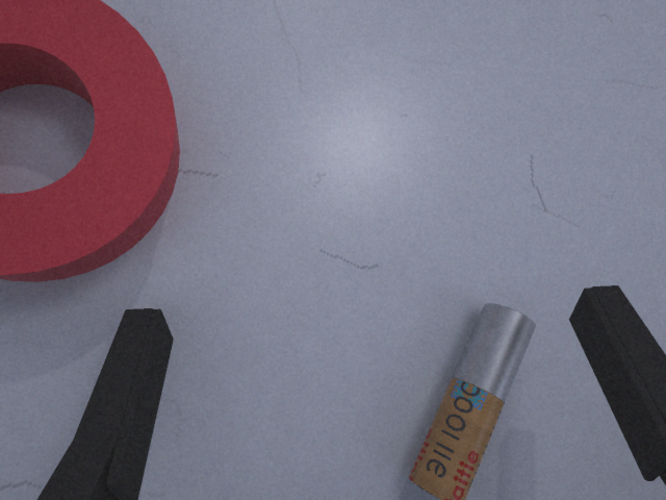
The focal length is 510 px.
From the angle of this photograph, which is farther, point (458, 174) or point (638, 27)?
point (638, 27)

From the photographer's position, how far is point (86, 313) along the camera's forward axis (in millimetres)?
119

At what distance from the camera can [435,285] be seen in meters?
0.141

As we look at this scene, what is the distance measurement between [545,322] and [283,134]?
0.092m

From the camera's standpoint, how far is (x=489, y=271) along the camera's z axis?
14.6cm

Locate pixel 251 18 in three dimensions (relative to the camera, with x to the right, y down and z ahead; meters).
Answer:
(-0.022, -0.063, 0.139)

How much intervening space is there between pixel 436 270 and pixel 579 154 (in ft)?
0.204

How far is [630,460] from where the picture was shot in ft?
0.486

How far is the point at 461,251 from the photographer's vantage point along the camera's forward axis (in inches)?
5.68

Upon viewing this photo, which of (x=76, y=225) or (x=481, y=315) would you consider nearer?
(x=76, y=225)

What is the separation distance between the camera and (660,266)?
0.525 feet

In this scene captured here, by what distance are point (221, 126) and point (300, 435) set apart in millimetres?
82

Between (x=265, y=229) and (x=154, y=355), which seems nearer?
(x=154, y=355)

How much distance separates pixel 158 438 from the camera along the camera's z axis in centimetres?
11.9

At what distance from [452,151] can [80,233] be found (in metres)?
0.101

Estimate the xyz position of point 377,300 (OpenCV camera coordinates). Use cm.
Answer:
(1.2, 1.4, 13.6)

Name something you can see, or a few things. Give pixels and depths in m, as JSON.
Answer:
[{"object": "battery", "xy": [472, 403], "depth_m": 0.124}]

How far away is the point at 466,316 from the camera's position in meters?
0.142
